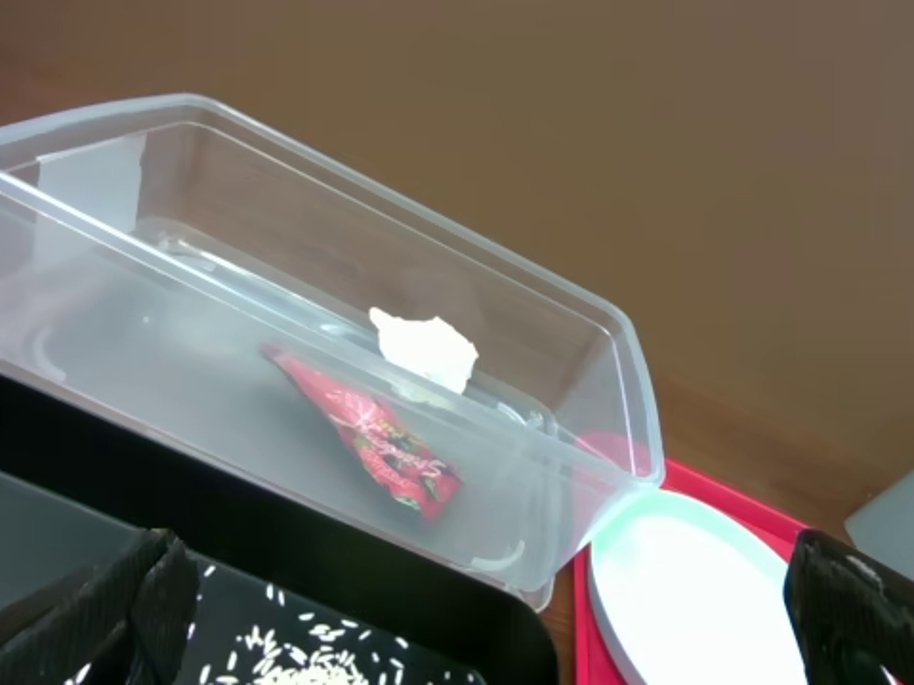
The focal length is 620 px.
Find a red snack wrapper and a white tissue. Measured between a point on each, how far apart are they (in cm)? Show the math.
Red snack wrapper: at (407, 472), depth ≈ 28.1 cm
White tissue: at (424, 348), depth ≈ 37.7 cm
Gap in the image plane ≈ 5.6 cm
Depth gap = 37.7 - 28.1 = 9.6 cm
Distance = √(gap in the image plane² + depth gap²) = √(5.6² + 9.6²) = 11.1 cm
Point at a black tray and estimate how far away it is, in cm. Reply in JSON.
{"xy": [63, 481], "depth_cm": 24.5}
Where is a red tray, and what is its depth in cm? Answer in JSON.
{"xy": [777, 529], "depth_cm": 47.8}
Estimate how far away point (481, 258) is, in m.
0.41
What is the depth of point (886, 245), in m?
0.59
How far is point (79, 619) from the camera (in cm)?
7.0
